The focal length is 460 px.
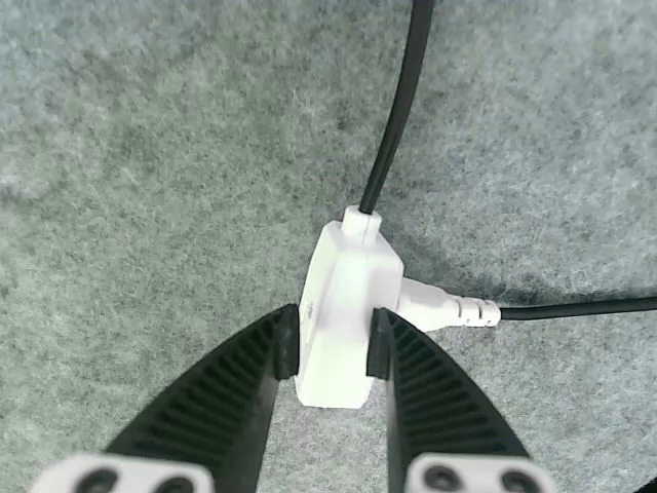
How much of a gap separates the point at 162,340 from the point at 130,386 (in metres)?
0.026

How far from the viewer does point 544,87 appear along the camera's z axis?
12.5 cm

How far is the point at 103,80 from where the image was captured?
12.8 centimetres

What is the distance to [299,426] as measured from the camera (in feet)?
0.582

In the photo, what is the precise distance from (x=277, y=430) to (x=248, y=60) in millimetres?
132

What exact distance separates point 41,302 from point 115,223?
1.68 inches

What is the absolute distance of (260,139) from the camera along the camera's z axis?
13.3cm

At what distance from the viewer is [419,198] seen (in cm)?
13.9

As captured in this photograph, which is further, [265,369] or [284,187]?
[284,187]

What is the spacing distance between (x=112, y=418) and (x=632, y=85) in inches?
8.09

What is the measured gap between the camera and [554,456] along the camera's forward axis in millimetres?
179

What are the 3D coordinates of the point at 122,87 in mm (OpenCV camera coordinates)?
(-60, -44, 129)

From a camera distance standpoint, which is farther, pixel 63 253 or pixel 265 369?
pixel 63 253

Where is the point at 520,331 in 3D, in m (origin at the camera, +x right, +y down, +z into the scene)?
(0.062, 0.028, 0.157)

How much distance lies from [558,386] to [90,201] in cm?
16.9

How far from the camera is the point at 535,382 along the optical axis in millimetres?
165

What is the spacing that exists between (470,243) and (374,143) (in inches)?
1.73

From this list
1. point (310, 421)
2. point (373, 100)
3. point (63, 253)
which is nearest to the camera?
point (373, 100)

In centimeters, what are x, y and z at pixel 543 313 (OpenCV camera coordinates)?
(6.7, 2.2, 15.2)

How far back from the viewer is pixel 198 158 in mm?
136

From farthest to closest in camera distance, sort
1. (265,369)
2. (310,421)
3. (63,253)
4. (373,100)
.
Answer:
(310,421)
(63,253)
(373,100)
(265,369)

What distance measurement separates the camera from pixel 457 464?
7.5 cm
